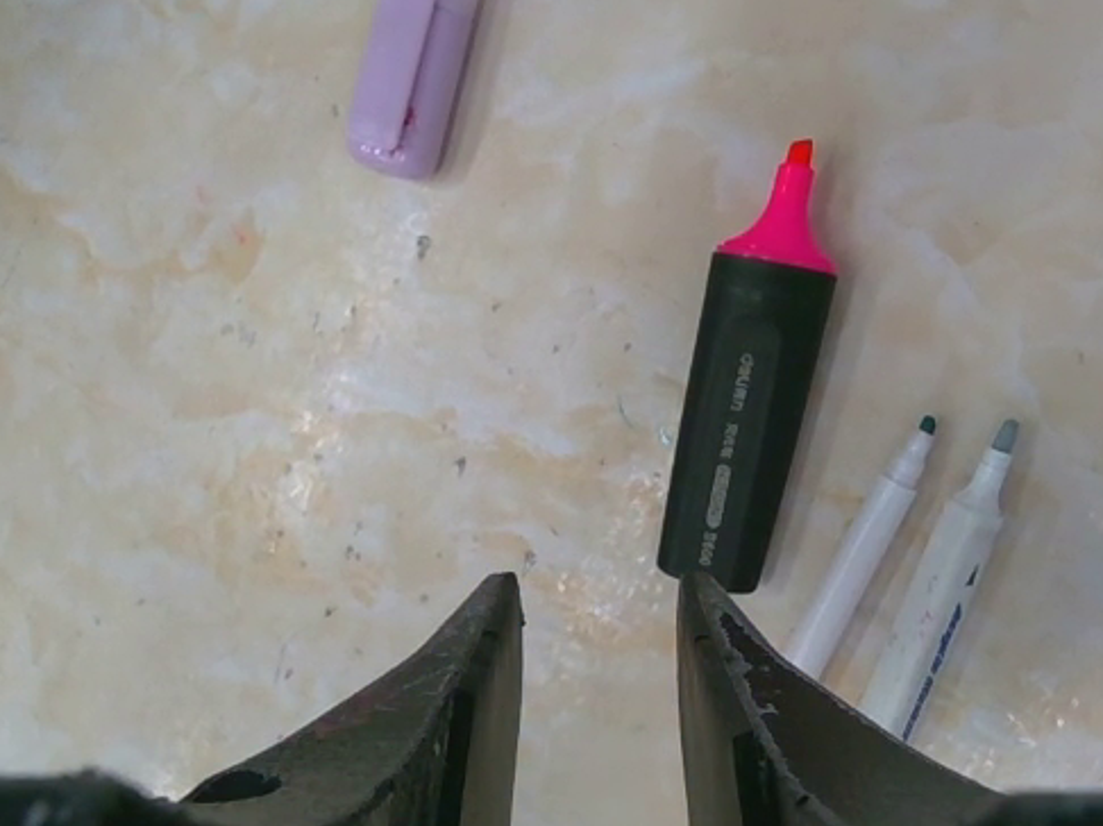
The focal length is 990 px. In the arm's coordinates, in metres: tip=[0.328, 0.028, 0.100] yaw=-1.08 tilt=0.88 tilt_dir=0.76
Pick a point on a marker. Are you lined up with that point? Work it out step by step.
Marker: pixel (770, 273)
Spot straight below the gripper: (705, 543)
Error right in the picture ~ 0.014 m
Error up in the picture ~ 0.058 m
Picture right, in the arm's axes = (cos(yaw), sin(yaw)) = (cos(-1.08), sin(-1.08)) = (0.471, -0.882)
Picture up, in the arm's axes = (-sin(yaw), cos(yaw)) = (0.882, 0.471)
Move = error right * picture right + error up * picture up = 0.014 * (0.471, -0.882) + 0.058 * (0.882, 0.471) = (0.058, 0.015) m
Goal = tip + move = (0.328, 0.028) + (0.058, 0.015) = (0.386, 0.043) m
Distance to move = sqrt(0.058**2 + 0.015**2) = 0.060 m
Lined up (within 0.02 m)? 0.060 >= 0.02, so no
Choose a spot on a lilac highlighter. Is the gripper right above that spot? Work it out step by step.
Lilac highlighter: pixel (396, 123)
Spot straight below the gripper: (705, 543)
Error right in the picture ~ -0.074 m
Error up in the picture ~ 0.096 m
Picture right, in the arm's axes = (cos(yaw), sin(yaw)) = (cos(-1.08), sin(-1.08)) = (0.471, -0.882)
Picture up, in the arm's axes = (-sin(yaw), cos(yaw)) = (0.882, 0.471)
Move = error right * picture right + error up * picture up = -0.074 * (0.471, -0.882) + 0.096 * (0.882, 0.471) = (0.050, 0.110) m
Goal = tip + move = (0.328, 0.028) + (0.050, 0.110) = (0.378, 0.138) m
Distance to move = sqrt(0.050**2 + 0.110**2) = 0.121 m
Lined up (within 0.02 m)? 0.121 >= 0.02, so no
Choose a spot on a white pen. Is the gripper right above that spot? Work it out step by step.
White pen: pixel (956, 554)
Spot straight below the gripper: (705, 543)
Error right in the picture ~ 0.054 m
Error up in the picture ~ -0.001 m
Picture right, in the arm's axes = (cos(yaw), sin(yaw)) = (cos(-1.08), sin(-1.08)) = (0.471, -0.882)
Picture up, in the arm's axes = (-sin(yaw), cos(yaw)) = (0.882, 0.471)
Move = error right * picture right + error up * picture up = 0.054 * (0.471, -0.882) + (-0.001) * (0.882, 0.471) = (0.025, -0.048) m
Goal = tip + move = (0.328, 0.028) + (0.025, -0.048) = (0.353, -0.020) m
Distance to move = sqrt(0.025**2 + (-0.048)**2) = 0.054 m
Lined up (within 0.02 m)? 0.054 >= 0.02, so no
